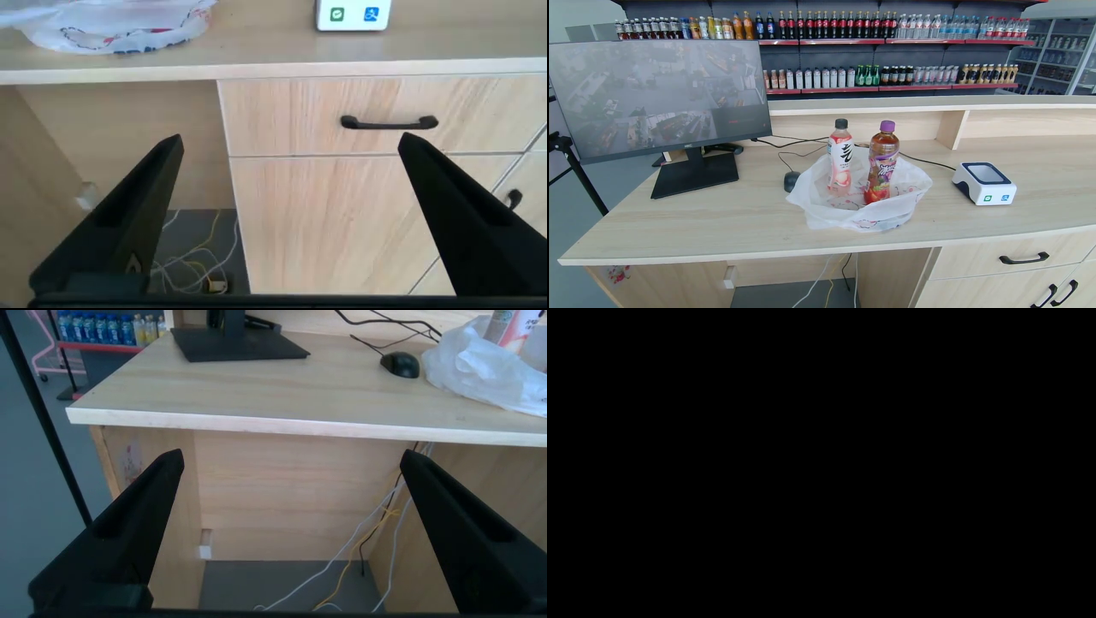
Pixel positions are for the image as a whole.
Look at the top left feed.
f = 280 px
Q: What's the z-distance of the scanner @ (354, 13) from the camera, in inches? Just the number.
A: 14.7
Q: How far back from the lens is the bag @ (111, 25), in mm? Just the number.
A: 336
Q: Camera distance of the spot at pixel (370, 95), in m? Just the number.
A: 0.361
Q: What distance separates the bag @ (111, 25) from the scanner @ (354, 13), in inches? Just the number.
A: 12.2
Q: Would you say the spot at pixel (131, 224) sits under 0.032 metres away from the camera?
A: no
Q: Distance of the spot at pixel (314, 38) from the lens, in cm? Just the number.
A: 37.7
